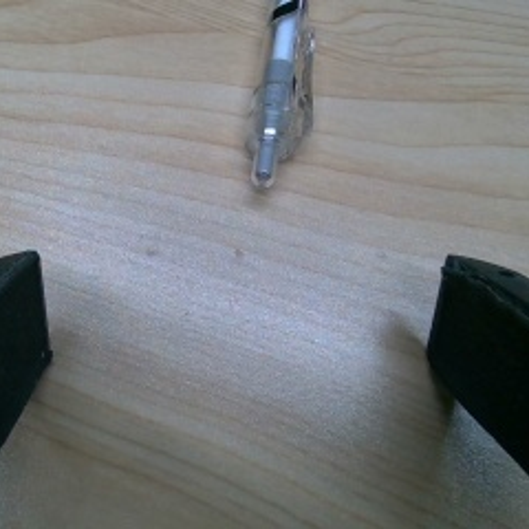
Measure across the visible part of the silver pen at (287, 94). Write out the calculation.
True size: about 1.5 cm
Edge pixels: (257, 91), (312, 97)
Size in the image = sqrt((312 - 257)^2 + (97 - 91)^2) = 55 px
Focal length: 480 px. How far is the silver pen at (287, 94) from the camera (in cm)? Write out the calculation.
Depth = focal length * true size / size in the image = 480 * 1.5 / 55 = 13.1 cm
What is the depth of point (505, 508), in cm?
8.7
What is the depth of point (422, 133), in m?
0.129
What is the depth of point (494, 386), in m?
0.073
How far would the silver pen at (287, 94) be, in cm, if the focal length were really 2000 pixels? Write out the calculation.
Depth = focal length * true size / size in the image = 2000 * 1.5 / 55 = 54.5 cm
